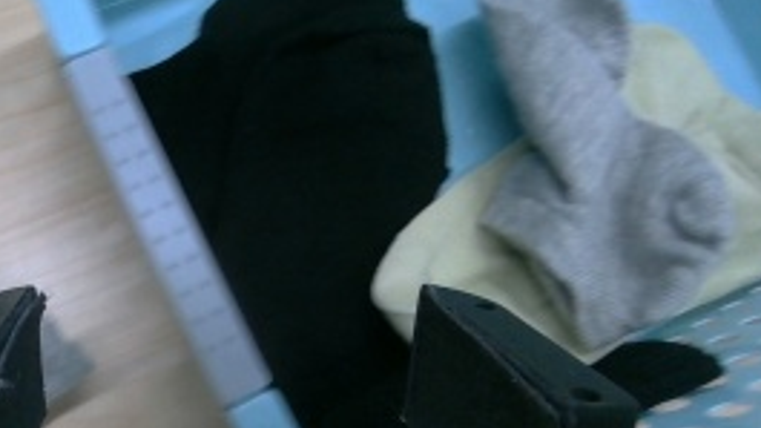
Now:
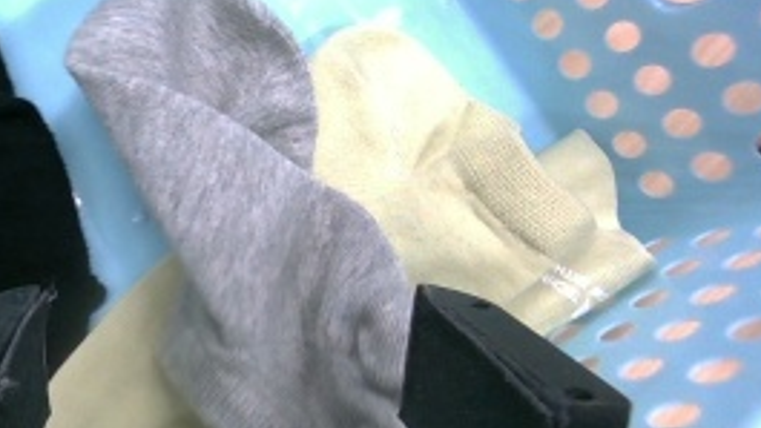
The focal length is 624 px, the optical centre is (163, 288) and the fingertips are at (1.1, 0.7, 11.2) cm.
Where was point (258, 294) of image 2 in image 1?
[599, 170]
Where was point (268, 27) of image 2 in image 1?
[611, 2]
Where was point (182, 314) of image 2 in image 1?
[513, 193]
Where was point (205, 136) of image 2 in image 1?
[579, 59]
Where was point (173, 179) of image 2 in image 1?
[551, 85]
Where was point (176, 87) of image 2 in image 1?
[560, 26]
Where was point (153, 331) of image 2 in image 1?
[482, 205]
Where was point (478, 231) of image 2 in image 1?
[735, 179]
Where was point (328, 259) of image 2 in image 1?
[639, 165]
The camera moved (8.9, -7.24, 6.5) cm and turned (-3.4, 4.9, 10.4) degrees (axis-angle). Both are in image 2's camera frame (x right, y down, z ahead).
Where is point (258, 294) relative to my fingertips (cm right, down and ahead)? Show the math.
Match in image 1: (599, 170)
Lens distortion: small
Without the rotation = (599, 170) rotated by (3.4, -4.9, -10.4) degrees = (500, 69)
Disparity in x = 500 − 258 = 242 px
Pixels from centre = 500 − 163 = 337 px
Depth = (focal length × move right − pixels from centre × move ahead) / disparity = (624 × 8.9 − 337 × 6.5) / 242 = (5553.6 − 2190.5) / 242 = 3363.1 / 242 = 13.9 cm
Right of the camera = (x − centre x) × depth / focal length = (258 − 163) × 13.9 / 624 = 2.1 cm
Down from the camera = (y − centre y) × depth / focal length = (294 − 288) × 13.9 / 624 = 0.1 cm
Offset = (right, down, depth) − fingertips = (2.1, 0.1, 13.9) − (1.1, 0.7, 11.2) = (1.0, -0.6, 2.7) cm
Between the fingers? no
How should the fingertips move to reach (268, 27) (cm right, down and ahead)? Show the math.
Match in image 1: (611, 2)
Lens distortion: small
Without the rotation = (611, 2) rotated by (3.4, -4.9, -10.4) degrees = (488, -98)
Disparity in x = 488 − 268 = 220 px
Pixels from centre = 488 − 163 = 325 px
Depth = (focal length × move right − pixels from centre × move ahead) / disparity = (624 × 8.9 − 325 × 6.5) / 220 = (5553.6 − 2112.5) / 220 = 3441.1 / 220 = 15.6 cm
Right of the camera = (x − centre x) × depth / focal length = (268 − 163) × 15.6 / 624 = 2.6 cm
Down from the camera = (y − centre y) × depth / focal length = (27 − 288) × 15.6 / 624 = -6.5 cm
Offset = (right, down, depth) − fingertips = (2.6, -6.5, 15.6) − (1.1, 0.7, 11.2) = (1.5, -7.2, 4.4) cm
Between the fingers? no
